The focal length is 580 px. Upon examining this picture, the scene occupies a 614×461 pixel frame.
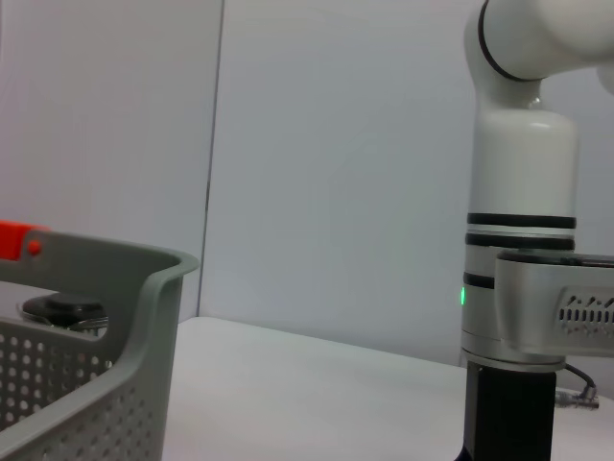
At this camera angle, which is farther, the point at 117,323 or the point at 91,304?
the point at 91,304

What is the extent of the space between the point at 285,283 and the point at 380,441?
1.108ft

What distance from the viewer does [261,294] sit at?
0.856 m

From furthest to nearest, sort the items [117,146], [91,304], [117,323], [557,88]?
[557,88] > [117,146] > [91,304] > [117,323]

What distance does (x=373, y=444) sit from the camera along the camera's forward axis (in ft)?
1.779

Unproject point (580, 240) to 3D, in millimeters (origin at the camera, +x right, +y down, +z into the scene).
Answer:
(357, 8, 751)

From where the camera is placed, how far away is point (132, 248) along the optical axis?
1.140 ft

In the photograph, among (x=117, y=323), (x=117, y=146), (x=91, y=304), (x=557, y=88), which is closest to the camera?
(x=117, y=323)

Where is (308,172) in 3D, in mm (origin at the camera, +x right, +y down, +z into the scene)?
(11, -88, 824)

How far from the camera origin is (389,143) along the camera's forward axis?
2.625 feet

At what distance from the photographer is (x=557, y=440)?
0.605 metres

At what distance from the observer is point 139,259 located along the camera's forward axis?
346 millimetres

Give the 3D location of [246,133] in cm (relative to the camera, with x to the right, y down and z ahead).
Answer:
(-7.8, -14.3, 83.4)

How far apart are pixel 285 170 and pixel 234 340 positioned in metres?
0.247

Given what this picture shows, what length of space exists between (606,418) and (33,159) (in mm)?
669

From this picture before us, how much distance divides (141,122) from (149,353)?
0.459 m

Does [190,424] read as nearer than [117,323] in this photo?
No

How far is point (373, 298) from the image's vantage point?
82.8 centimetres

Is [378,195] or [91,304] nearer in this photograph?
[91,304]

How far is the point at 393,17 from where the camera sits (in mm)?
782

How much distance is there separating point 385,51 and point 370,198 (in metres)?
0.198

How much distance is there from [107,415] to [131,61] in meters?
0.483

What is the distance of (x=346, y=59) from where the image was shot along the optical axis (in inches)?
31.43
